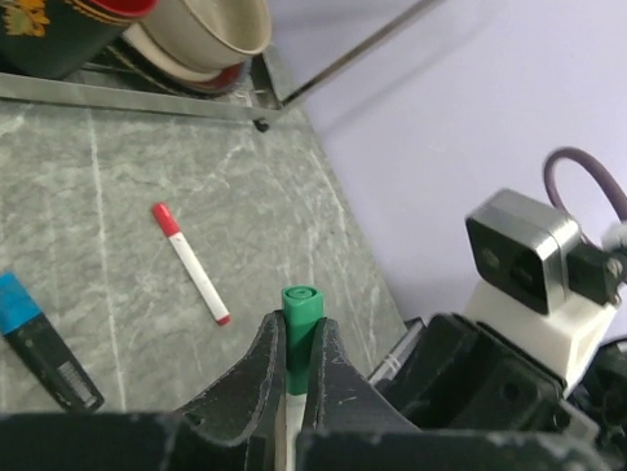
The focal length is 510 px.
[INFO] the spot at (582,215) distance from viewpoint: 676 mm
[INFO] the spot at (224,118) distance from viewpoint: 591 mm
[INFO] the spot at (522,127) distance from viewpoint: 694 mm
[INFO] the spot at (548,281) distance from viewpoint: 192 mm
